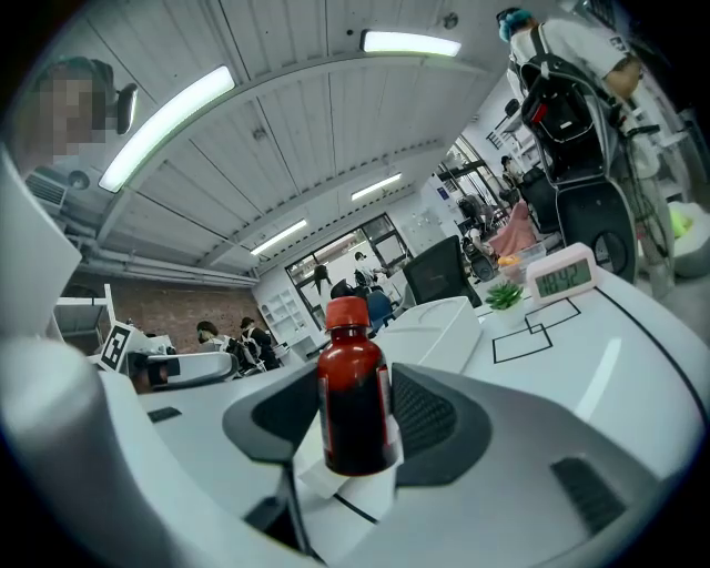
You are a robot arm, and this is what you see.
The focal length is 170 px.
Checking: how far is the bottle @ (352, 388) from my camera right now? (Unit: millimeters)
approx. 87 mm
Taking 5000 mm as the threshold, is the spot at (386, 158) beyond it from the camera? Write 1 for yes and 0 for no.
0
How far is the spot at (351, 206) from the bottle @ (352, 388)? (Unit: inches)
approx. 176.8 in
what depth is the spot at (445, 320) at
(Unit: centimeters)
approx. 28.4 cm
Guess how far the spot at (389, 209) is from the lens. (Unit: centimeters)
approx. 431.5 cm
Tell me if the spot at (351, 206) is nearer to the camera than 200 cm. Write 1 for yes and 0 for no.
0
